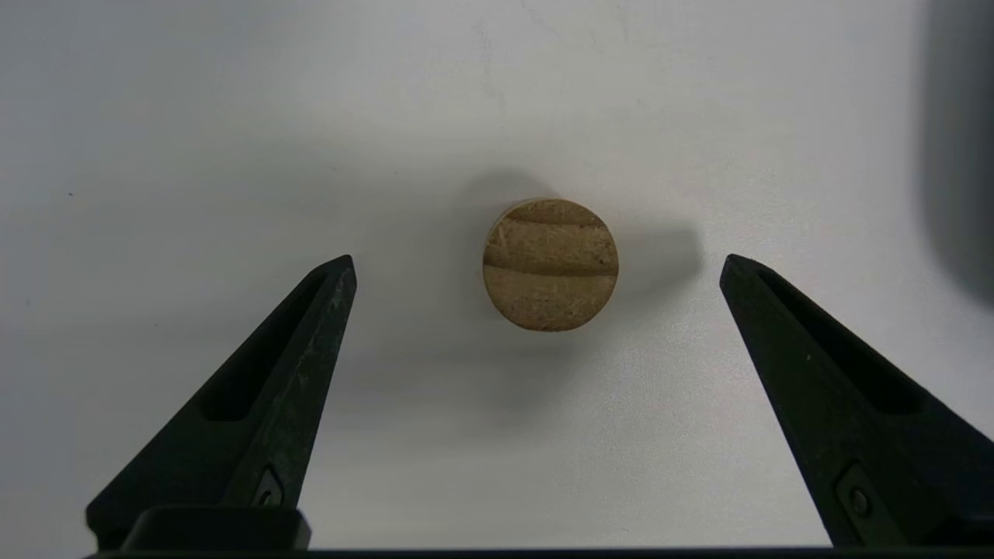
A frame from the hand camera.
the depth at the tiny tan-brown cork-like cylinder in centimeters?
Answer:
12.0 cm from the camera.
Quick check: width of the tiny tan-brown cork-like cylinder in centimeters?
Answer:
roughly 3.2 cm
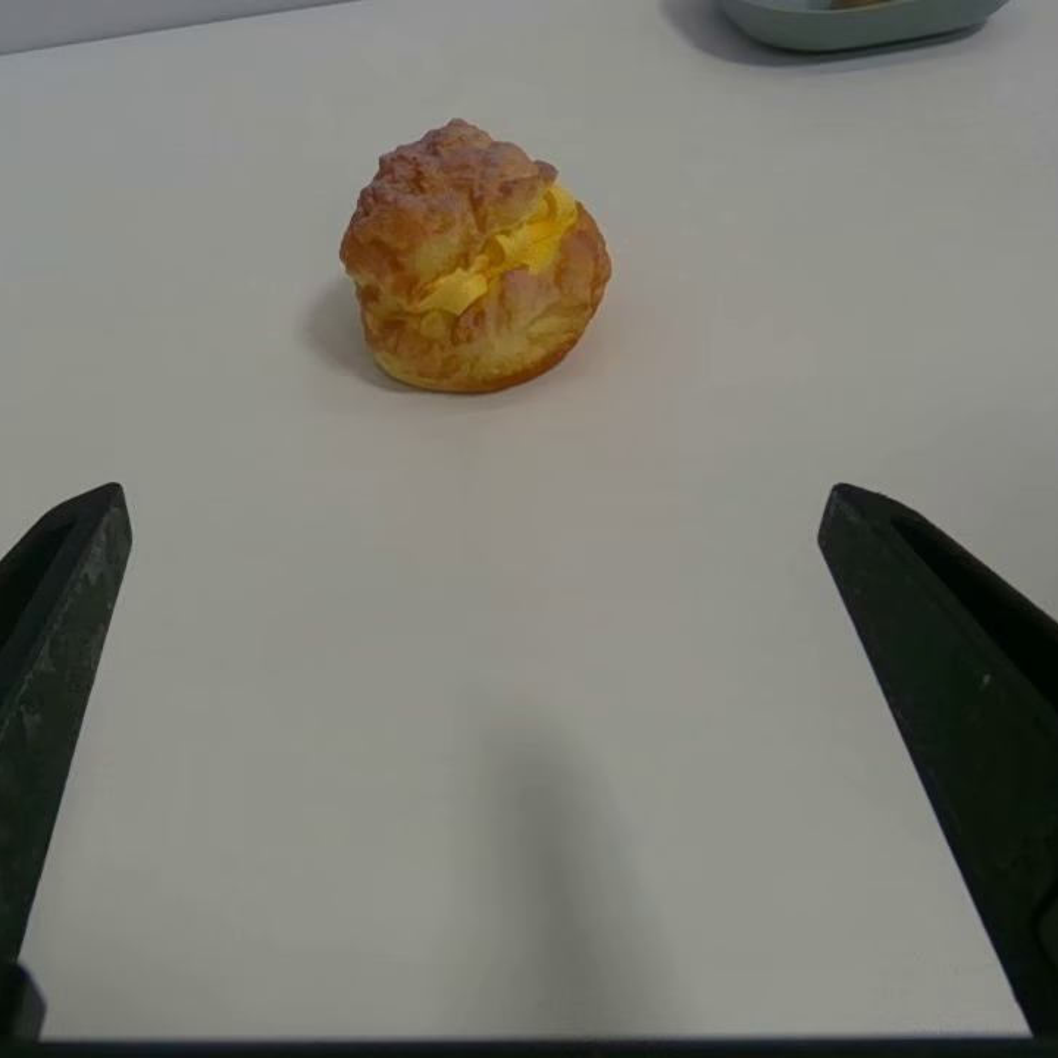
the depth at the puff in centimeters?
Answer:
25.7 cm from the camera.
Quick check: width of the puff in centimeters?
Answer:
roughly 7.0 cm
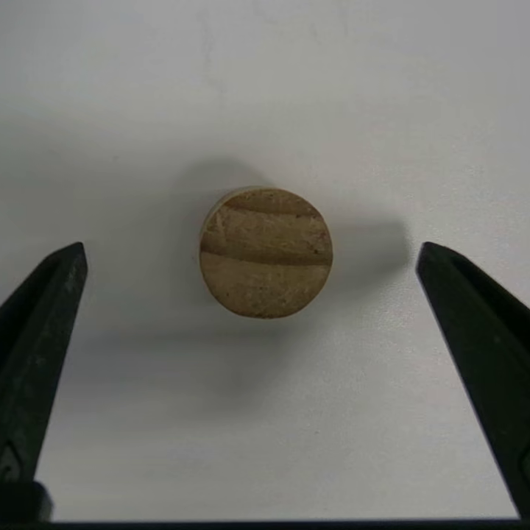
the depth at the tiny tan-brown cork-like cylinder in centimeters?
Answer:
11.6 cm from the camera.
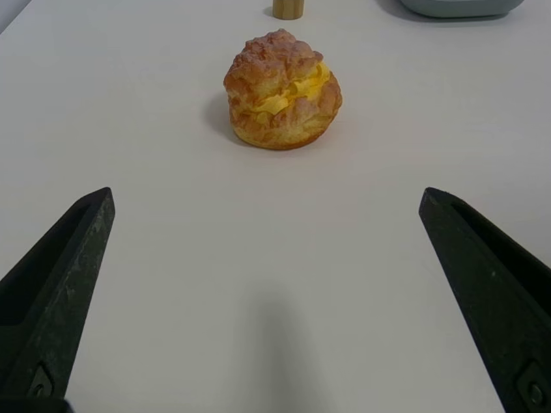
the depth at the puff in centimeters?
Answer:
25.5 cm from the camera.
